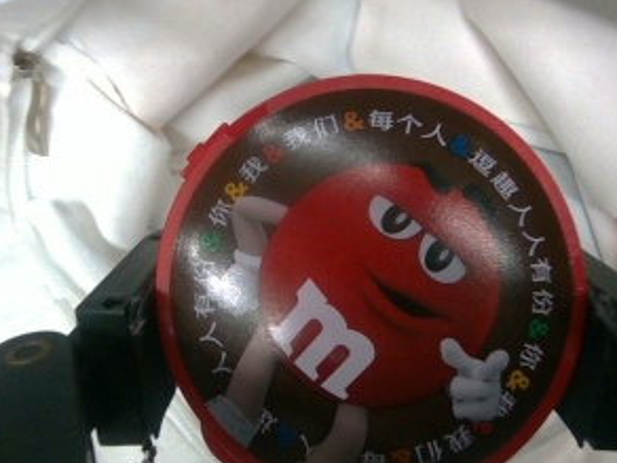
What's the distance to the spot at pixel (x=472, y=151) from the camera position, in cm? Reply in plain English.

Measured from the camera, the spot at pixel (x=472, y=151) is 7.7cm away.

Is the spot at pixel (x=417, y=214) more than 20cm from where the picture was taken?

no

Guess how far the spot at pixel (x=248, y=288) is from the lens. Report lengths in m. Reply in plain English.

The range from the camera to the spot at pixel (x=248, y=288) is 0.079m.

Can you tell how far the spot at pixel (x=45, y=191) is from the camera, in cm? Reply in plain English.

The spot at pixel (x=45, y=191) appears at a camera distance of 16.0cm.

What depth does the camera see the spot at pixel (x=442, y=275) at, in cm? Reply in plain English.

The z-distance from the camera to the spot at pixel (x=442, y=275) is 7.8cm.

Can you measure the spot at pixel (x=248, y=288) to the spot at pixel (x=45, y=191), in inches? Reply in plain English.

The spot at pixel (x=45, y=191) lies at a distance from the spot at pixel (x=248, y=288) of about 4.7in.

